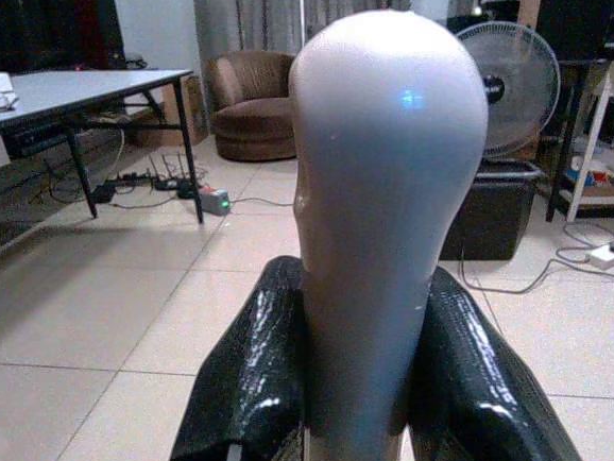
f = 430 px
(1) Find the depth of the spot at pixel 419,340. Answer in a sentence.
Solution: Seen from the camera, the spot at pixel 419,340 lies at a depth of 2.7 inches.
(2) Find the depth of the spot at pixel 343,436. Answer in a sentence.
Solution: Seen from the camera, the spot at pixel 343,436 lies at a depth of 2.9 inches.
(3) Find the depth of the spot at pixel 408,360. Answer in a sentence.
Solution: Seen from the camera, the spot at pixel 408,360 lies at a depth of 2.7 inches.
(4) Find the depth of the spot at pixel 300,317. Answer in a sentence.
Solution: Seen from the camera, the spot at pixel 300,317 lies at a depth of 2.6 inches.
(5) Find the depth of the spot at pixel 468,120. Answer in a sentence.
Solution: Seen from the camera, the spot at pixel 468,120 lies at a depth of 2.3 inches.
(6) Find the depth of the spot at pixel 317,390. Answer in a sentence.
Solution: Seen from the camera, the spot at pixel 317,390 lies at a depth of 2.8 inches.
